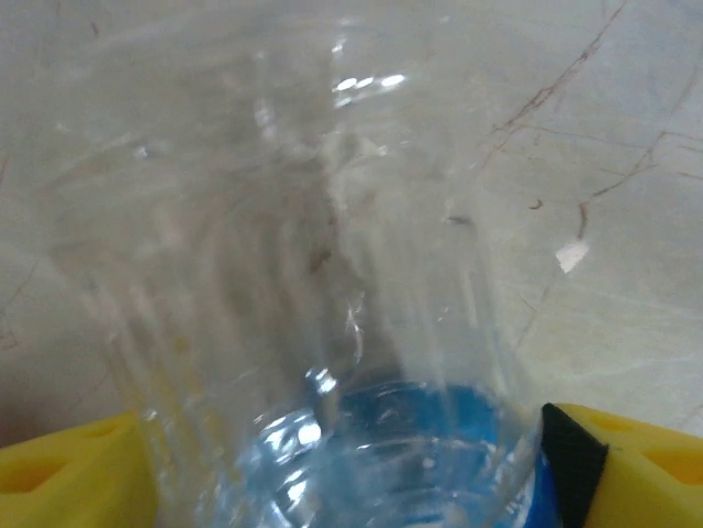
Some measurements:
camera depth of the spot at x=196, y=29: 9cm
farther from viewpoint the spot at x=283, y=34 vs the spot at x=600, y=441: the spot at x=283, y=34
Euclidean the spot at x=648, y=490–the spot at x=614, y=449: 1cm
depth at the spot at x=614, y=449: 7cm
